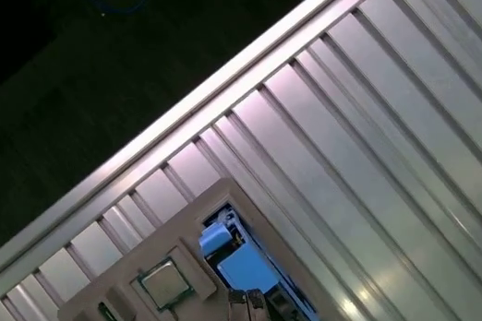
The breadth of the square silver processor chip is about 3.2 centimetres.
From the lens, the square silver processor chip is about 32.2 centimetres away.
